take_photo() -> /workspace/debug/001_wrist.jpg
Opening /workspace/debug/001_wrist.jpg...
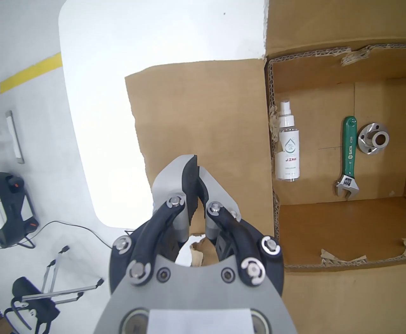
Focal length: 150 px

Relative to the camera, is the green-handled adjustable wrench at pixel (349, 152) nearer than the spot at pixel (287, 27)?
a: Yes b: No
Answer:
b: No
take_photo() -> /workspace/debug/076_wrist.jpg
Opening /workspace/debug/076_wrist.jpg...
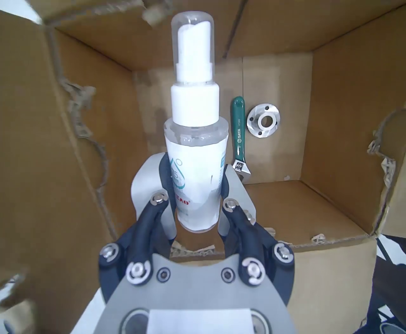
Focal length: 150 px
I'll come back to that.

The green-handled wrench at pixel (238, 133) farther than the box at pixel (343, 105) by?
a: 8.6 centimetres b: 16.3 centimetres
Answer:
a: 8.6 centimetres
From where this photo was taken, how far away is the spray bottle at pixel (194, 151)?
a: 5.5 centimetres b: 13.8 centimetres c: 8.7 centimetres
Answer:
c: 8.7 centimetres
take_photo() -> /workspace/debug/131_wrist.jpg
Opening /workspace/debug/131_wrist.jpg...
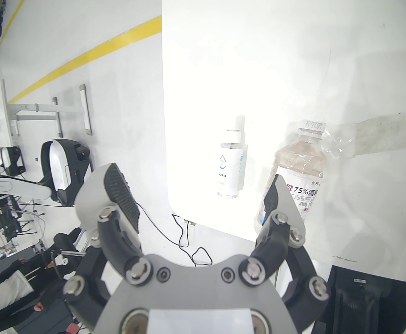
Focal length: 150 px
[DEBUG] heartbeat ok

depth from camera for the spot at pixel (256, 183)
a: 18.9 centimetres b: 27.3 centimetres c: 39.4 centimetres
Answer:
b: 27.3 centimetres
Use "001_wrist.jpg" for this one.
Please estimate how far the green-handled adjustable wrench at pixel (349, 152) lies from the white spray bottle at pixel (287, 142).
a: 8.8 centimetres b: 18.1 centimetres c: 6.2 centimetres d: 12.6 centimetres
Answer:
d: 12.6 centimetres
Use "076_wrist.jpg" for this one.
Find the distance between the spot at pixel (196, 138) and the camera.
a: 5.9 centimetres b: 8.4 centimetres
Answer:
b: 8.4 centimetres
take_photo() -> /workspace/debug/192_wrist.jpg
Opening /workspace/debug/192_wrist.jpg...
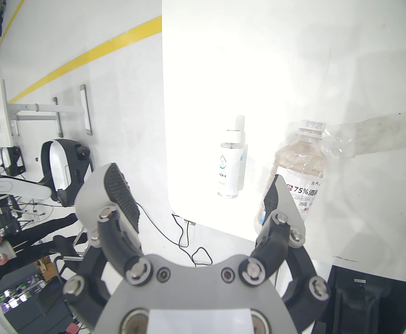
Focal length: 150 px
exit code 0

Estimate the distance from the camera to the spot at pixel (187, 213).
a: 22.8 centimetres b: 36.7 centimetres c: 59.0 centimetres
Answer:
b: 36.7 centimetres
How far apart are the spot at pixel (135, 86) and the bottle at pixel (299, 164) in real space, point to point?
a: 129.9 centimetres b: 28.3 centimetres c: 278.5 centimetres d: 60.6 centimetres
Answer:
a: 129.9 centimetres
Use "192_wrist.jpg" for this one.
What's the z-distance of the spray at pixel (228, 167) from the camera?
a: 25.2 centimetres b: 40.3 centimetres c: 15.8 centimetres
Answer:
a: 25.2 centimetres
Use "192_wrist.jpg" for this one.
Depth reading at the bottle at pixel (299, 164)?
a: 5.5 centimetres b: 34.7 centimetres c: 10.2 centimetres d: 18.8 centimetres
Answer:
d: 18.8 centimetres
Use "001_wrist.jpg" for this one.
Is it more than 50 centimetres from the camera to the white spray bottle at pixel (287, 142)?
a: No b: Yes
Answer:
a: No
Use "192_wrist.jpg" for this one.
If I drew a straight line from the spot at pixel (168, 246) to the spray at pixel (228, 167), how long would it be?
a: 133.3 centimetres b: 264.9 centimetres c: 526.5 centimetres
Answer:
a: 133.3 centimetres
